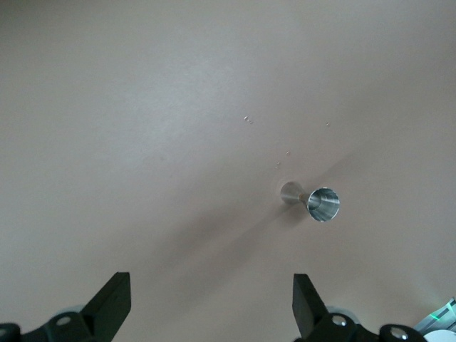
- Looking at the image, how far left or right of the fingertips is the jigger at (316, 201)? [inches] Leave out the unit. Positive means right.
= +5.2
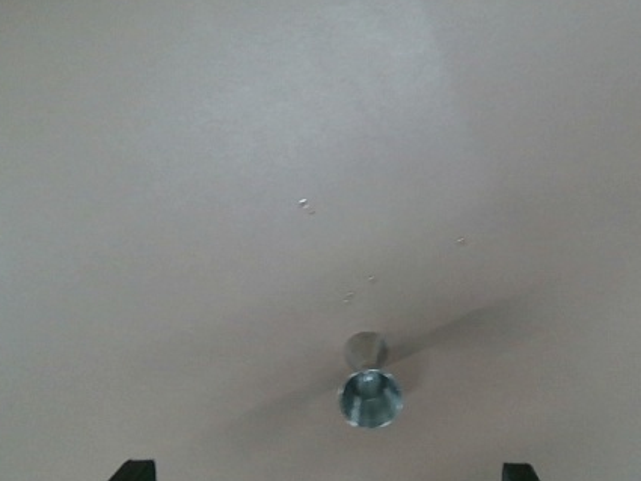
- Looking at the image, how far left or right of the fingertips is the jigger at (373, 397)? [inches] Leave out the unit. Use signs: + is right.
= +0.5
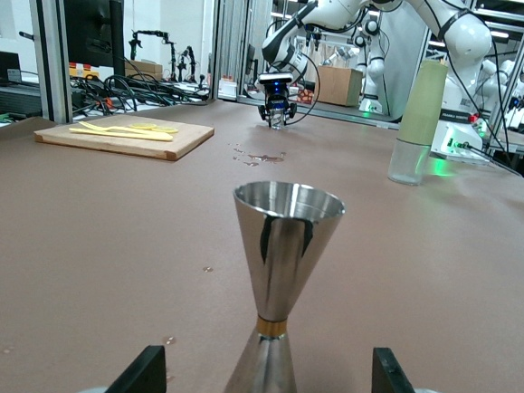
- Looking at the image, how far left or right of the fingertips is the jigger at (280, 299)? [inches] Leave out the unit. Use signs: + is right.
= +0.2
